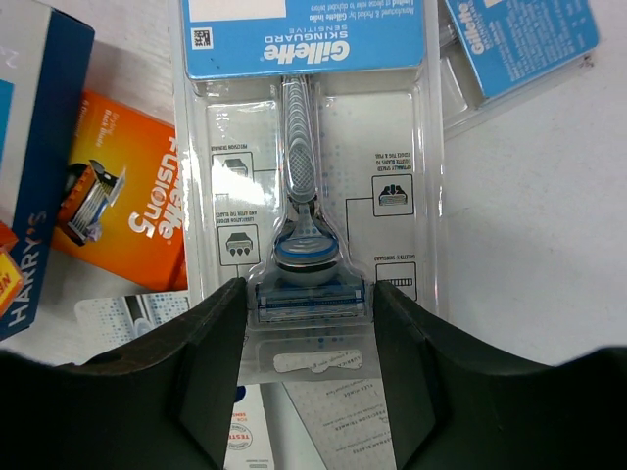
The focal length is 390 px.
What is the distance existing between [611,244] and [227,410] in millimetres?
265

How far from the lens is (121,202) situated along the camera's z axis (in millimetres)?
234

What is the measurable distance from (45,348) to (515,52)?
1.199 feet

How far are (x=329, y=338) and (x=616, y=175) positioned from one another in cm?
22.3

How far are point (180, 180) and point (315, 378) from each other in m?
0.097

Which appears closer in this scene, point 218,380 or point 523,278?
point 218,380

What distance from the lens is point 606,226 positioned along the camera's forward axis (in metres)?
0.250

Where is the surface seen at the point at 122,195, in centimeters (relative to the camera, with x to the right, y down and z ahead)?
(-11.5, -2.3, 23.3)

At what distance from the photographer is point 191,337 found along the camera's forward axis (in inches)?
3.47

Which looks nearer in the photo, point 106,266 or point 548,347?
point 106,266

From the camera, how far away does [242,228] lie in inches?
5.84

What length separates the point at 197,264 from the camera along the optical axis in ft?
0.488

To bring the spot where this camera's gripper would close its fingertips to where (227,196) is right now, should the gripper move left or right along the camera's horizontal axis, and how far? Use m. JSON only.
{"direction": "left", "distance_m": 0.029}

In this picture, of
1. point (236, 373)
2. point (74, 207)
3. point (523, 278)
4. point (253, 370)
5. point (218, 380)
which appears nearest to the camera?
point (218, 380)

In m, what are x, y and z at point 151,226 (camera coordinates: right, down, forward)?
(-0.098, -0.004, 0.236)

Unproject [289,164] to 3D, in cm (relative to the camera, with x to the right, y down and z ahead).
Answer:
(-0.8, -2.4, 13.6)

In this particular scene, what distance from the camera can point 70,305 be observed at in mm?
272

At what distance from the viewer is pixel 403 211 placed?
147mm

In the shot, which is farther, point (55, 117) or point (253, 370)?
point (55, 117)

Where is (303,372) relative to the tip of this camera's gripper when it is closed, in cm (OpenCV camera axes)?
(-0.1, 3.9, 1.0)

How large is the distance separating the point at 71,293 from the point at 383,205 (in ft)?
0.783

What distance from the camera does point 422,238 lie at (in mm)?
149

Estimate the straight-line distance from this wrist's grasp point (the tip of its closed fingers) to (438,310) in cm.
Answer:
5.5

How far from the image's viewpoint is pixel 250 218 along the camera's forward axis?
148 millimetres

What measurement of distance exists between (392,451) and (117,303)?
195 millimetres

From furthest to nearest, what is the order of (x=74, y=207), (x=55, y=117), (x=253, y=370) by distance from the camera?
(x=74, y=207), (x=55, y=117), (x=253, y=370)

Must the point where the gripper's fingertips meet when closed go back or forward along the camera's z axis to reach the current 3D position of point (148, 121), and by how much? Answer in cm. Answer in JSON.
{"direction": "forward", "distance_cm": 7.5}
